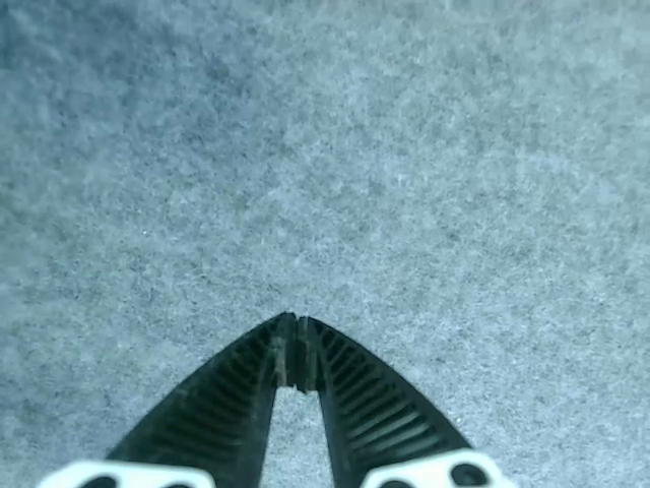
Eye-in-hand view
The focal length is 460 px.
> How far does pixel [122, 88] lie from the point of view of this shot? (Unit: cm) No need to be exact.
about 16 cm
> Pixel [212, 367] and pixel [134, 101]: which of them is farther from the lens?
pixel [134, 101]
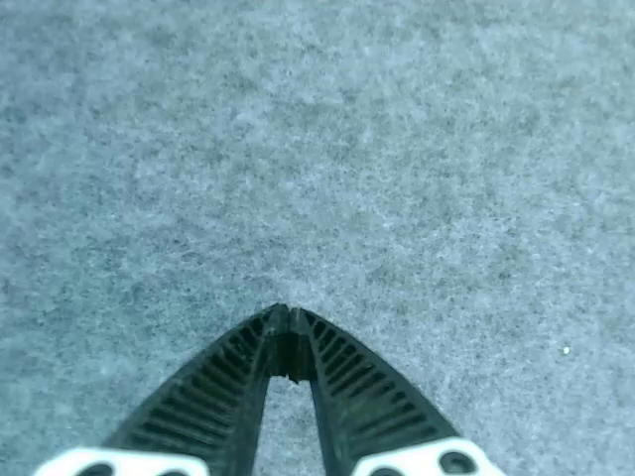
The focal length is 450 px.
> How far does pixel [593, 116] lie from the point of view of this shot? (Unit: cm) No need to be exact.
about 16 cm
